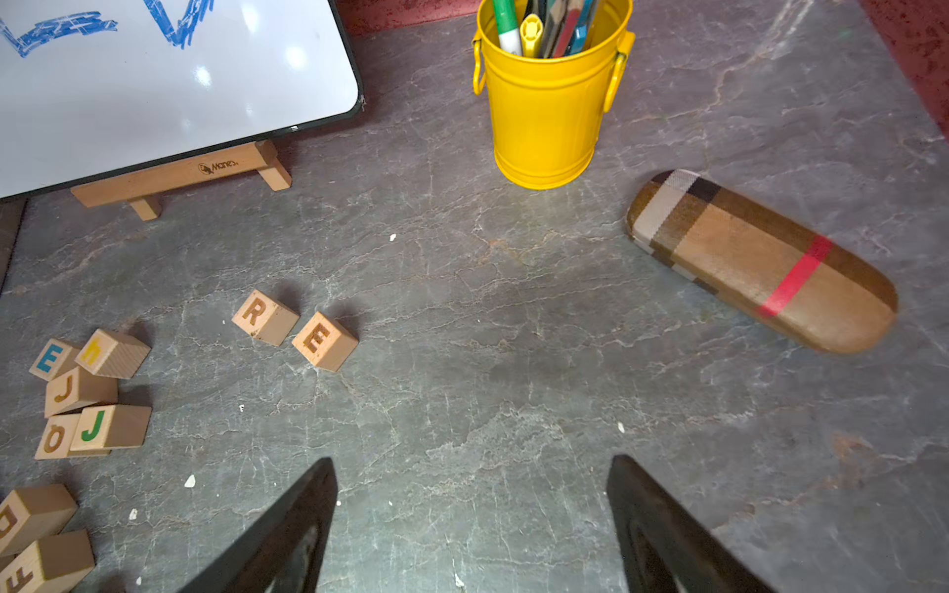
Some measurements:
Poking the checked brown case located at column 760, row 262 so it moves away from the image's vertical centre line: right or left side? Left.
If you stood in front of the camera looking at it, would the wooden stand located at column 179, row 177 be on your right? Yes.
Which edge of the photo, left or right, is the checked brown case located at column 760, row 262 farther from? Left.
